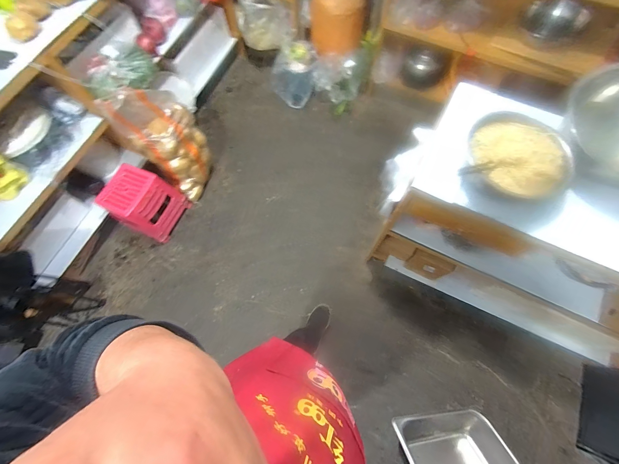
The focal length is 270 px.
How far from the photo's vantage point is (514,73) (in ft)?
4.854

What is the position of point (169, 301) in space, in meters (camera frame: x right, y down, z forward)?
(-0.730, 0.364, 1.426)

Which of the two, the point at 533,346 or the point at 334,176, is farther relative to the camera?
the point at 334,176

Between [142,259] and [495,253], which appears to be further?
[142,259]

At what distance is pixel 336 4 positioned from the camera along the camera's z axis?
157.2cm

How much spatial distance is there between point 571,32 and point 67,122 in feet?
7.634

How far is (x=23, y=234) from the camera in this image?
1.147 m

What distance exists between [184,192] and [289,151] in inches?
27.10

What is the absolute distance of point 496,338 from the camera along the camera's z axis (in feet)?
4.299

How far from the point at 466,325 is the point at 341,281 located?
0.634 m

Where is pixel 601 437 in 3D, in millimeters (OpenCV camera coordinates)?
(1281, 900, 1203)

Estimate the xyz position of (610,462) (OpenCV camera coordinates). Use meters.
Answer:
(1.261, 0.964, 1.146)

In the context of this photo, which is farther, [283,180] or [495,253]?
[283,180]

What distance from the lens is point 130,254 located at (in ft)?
4.984

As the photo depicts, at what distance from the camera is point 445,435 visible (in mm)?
649

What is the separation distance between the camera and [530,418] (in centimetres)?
122.5

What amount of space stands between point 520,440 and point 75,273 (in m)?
2.303

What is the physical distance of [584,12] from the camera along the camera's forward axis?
1186 millimetres

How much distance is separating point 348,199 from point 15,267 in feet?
4.904

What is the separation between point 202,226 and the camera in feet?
5.095

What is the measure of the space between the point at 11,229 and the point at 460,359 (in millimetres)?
2016
